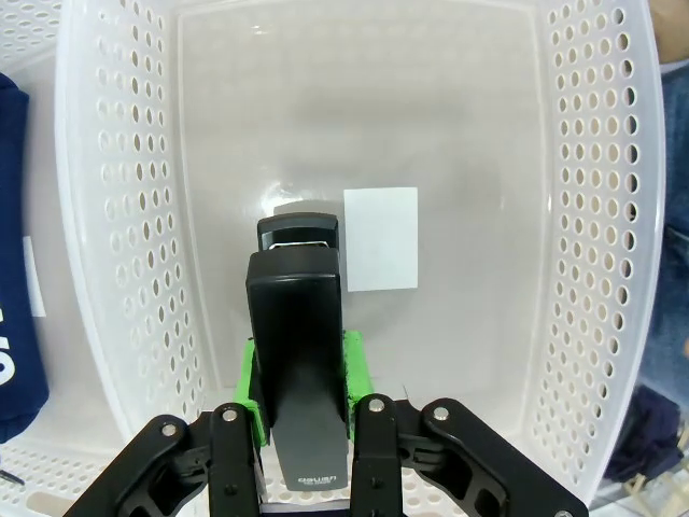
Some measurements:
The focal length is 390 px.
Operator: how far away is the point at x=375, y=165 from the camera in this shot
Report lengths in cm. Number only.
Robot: 17.8
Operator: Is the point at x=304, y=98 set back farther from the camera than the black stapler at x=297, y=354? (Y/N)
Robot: Y
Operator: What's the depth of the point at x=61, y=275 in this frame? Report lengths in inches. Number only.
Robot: 7.1
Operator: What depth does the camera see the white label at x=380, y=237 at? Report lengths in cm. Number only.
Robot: 18.6
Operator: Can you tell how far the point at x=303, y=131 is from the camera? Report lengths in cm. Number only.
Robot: 17.2
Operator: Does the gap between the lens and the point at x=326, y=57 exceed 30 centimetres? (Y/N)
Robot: N
